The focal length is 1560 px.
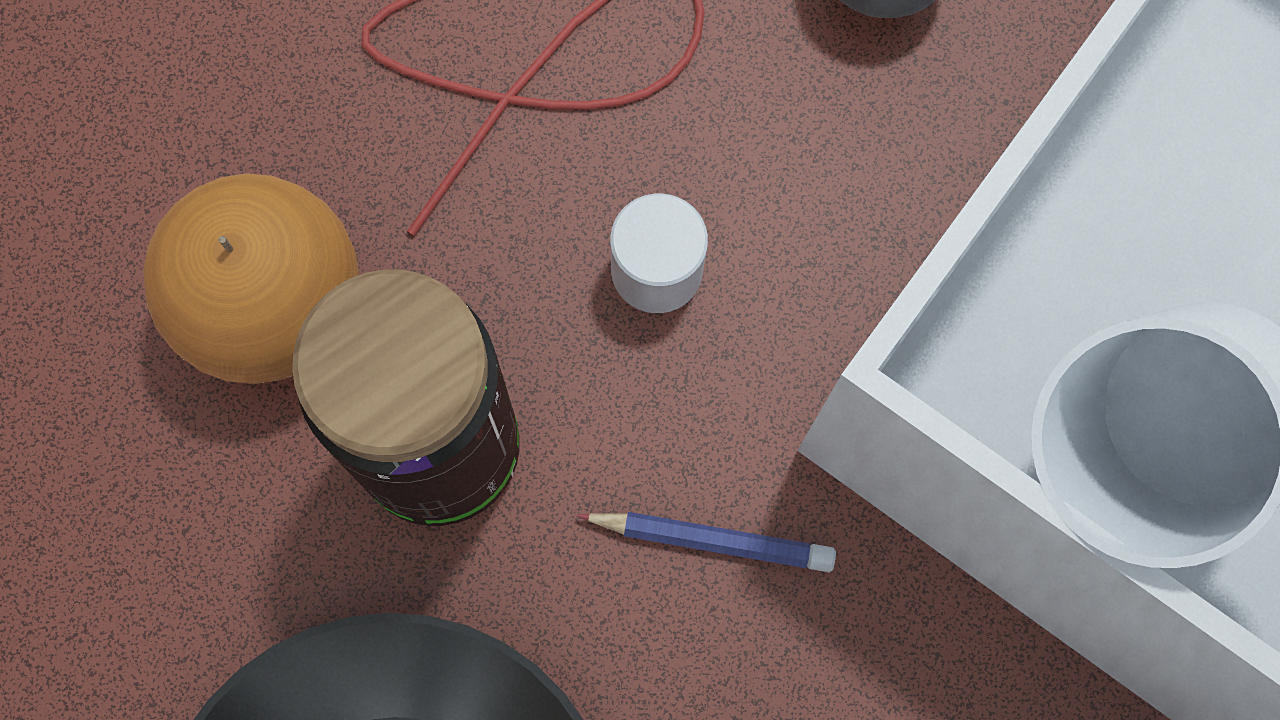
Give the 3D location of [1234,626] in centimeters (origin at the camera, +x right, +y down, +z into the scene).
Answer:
(17.1, 7.7, 45.0)

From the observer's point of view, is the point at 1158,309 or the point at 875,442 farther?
the point at 1158,309

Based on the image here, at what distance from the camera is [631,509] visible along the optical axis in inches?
22.72

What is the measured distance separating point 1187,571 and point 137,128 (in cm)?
43.2

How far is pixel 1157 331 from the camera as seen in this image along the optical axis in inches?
20.80

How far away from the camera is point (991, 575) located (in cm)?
55.3

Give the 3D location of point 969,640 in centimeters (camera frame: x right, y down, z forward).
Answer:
(11.9, 10.2, 56.7)

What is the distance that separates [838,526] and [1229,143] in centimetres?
21.8

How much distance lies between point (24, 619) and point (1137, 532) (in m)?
0.386

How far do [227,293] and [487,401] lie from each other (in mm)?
114

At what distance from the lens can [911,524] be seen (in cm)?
56.6

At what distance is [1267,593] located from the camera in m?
0.569

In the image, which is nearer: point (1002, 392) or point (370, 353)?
point (370, 353)

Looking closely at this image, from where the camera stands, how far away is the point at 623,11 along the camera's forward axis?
62.6 cm

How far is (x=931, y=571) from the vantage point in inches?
22.55

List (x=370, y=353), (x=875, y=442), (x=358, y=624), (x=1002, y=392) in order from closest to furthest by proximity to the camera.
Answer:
(x=370, y=353) → (x=875, y=442) → (x=358, y=624) → (x=1002, y=392)

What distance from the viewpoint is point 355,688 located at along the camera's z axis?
55.0cm
